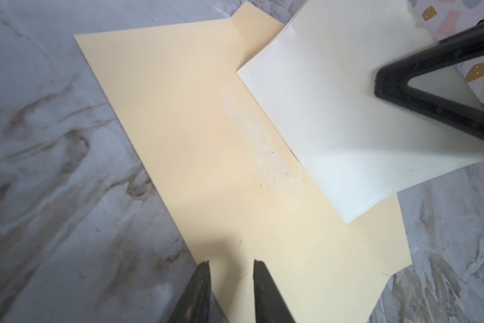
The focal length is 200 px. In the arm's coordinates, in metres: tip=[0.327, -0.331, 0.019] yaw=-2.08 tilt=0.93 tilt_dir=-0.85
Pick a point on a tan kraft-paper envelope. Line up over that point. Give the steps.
Tan kraft-paper envelope: at (246, 204)
Spot straight below the gripper: (222, 275)
Error right in the picture ≈ 0.014 m
Error up in the picture ≈ 0.034 m
Picture right, in the arm's axes = (cos(yaw), sin(yaw)) = (cos(-2.08), sin(-2.08)) = (-0.487, -0.873)
Picture up, in the arm's axes = (-sin(yaw), cos(yaw)) = (0.873, -0.487)
Move = error right × picture right + error up × picture up = 0.014 × (-0.487, -0.873) + 0.034 × (0.873, -0.487) = (0.023, -0.029) m
New position = tip + move = (0.327, -0.331) + (0.023, -0.029) = (0.350, -0.360) m
Length of the move = √(0.023² + (-0.029)²) = 0.037 m
Lined up already (within 0.02 m)? 0.037 ≥ 0.02, so no
